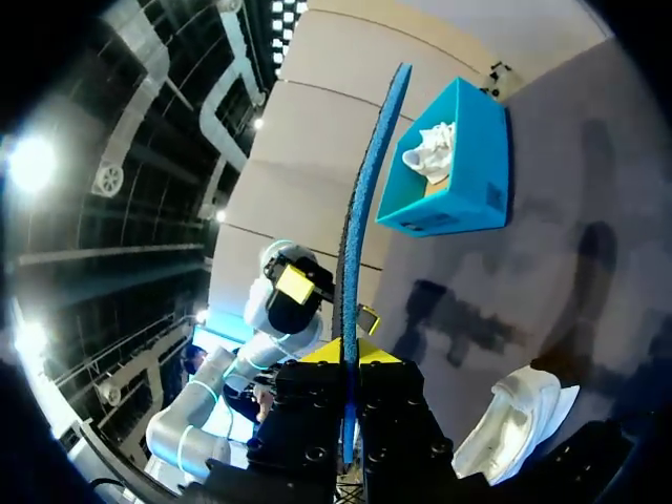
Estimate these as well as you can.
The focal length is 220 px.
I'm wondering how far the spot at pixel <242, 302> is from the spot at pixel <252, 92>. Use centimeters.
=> 546.4
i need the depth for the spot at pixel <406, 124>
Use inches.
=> 66.8
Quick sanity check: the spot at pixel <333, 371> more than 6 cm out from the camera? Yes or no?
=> yes
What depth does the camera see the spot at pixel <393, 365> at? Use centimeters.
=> 8.5
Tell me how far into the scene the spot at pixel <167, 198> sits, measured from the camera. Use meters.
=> 3.404
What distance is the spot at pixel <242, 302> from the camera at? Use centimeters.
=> 181.6
